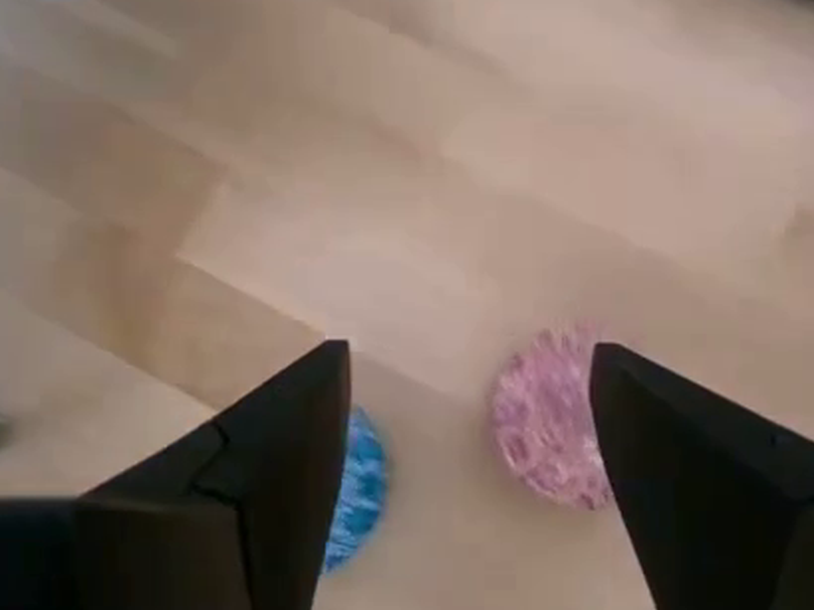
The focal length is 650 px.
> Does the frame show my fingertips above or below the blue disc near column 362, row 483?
In the frame, the fingertips are above the blue disc near column 362, row 483.
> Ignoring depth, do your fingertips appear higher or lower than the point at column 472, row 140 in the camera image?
In the camera image, the fingertips appear lower than the point at column 472, row 140.
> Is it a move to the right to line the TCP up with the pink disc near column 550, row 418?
Yep
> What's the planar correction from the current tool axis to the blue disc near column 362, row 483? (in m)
Go 0.031m to the left and 0.098m down.
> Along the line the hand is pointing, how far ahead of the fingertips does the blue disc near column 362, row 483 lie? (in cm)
Something like 9.0cm.
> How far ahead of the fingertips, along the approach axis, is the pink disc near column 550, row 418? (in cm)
Looks like 12.7cm.
